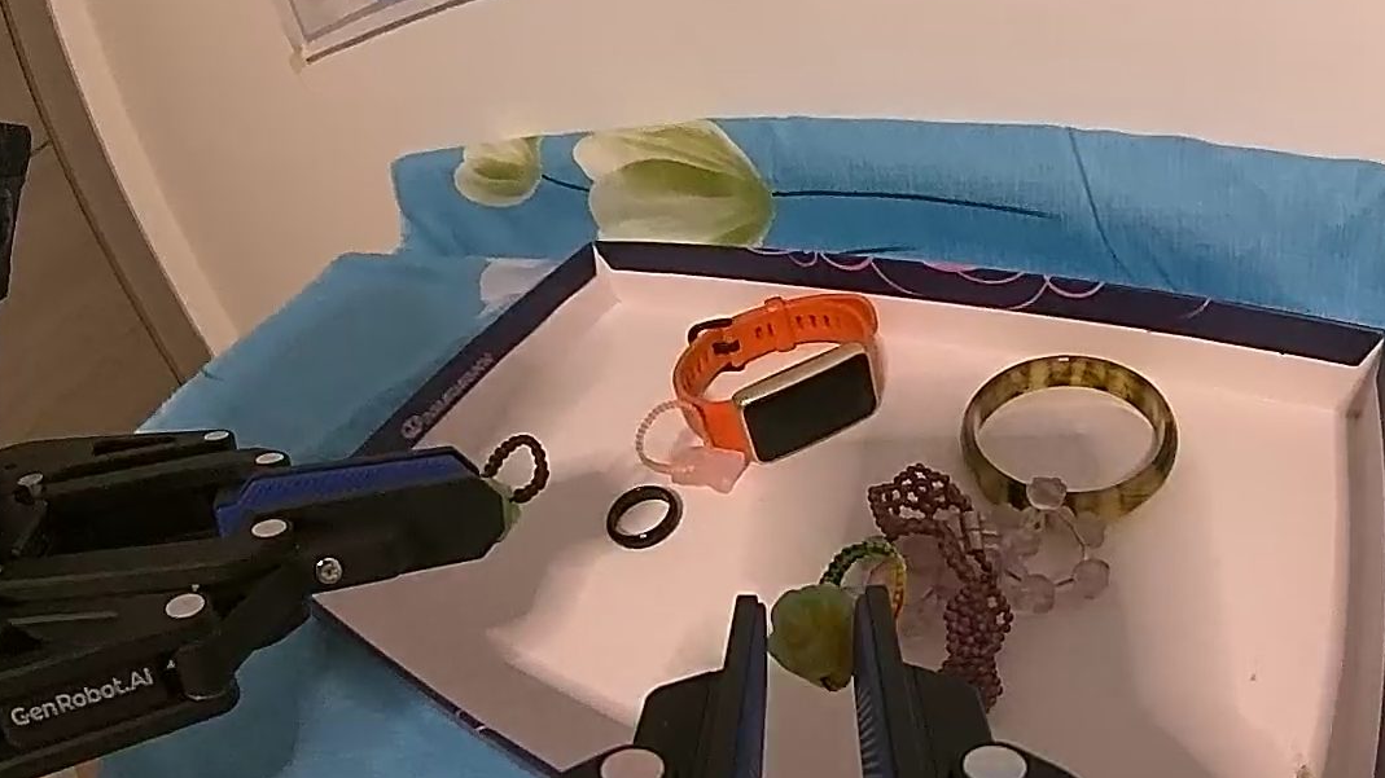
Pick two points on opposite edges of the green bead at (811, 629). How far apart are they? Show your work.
Physical size ≈ 1.7 cm
Edges: (810, 682), (813, 584)
Size in pixels = sqrt((813 - 810)^2 + (682 - 584)^2) = 98 px
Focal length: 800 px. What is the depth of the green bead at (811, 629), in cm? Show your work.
Distance = focal length * physical size / size in pixels = 800 * 1.7 / 98 = 13.9 cm
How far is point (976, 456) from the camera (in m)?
0.21
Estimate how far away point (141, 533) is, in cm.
13.2
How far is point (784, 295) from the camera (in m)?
0.28
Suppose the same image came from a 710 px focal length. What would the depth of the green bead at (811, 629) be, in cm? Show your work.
Distance = focal length * physical size / size in pixels = 710 * 1.7 / 98 = 12.3 cm
